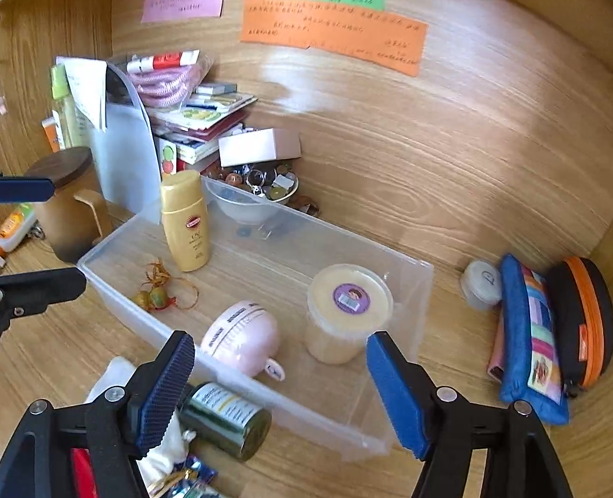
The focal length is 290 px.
depth at the yellow sunscreen bottle near (184, 220) ... 9 inches
nearer to lens (the dark green jar near (227, 420) / the pink round gadget near (244, 335)) ... the dark green jar
viewer distance to the wood-lidded cup near (69, 197) ... 8 inches
which farther the point at (176, 250) or the point at (492, 290) ... the point at (492, 290)
farther one between the point at (356, 106) and the point at (463, 268) ... the point at (463, 268)
farther target (the point at (269, 116), the point at (310, 18)) ... the point at (269, 116)
